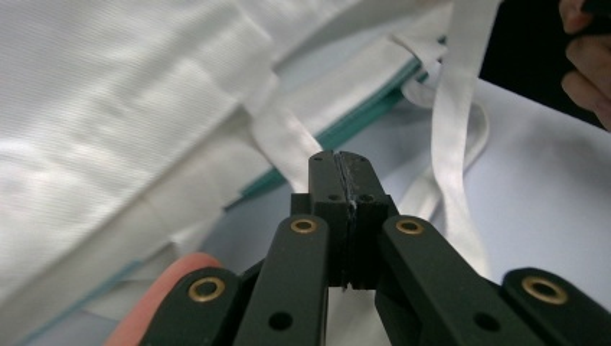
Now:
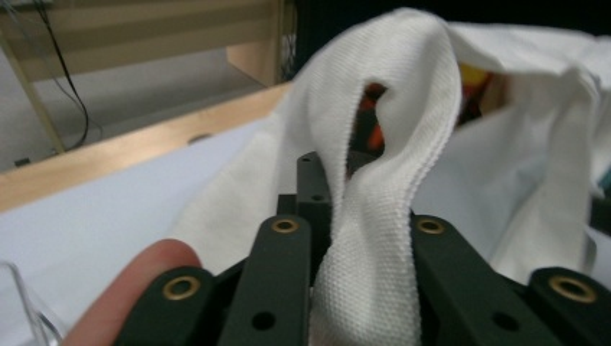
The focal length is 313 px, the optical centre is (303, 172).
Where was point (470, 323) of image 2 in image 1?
on the gripper
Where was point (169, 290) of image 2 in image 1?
on the gripper
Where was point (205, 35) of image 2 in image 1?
out of view
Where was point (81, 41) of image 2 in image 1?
out of view
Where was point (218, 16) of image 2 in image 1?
out of view
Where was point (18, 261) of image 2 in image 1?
out of view
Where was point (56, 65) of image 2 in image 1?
out of view
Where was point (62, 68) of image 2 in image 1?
out of view
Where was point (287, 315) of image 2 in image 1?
on the gripper
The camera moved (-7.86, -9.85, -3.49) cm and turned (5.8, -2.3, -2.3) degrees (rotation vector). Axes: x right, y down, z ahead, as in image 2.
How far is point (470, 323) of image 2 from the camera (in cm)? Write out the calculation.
In image 1: it moves with the camera, so can't triangulate
Estimated depth ≈ 5.0 cm
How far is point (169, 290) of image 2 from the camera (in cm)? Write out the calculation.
In image 1: it moves with the camera, so can't triangulate
Estimated depth ≈ 5.8 cm
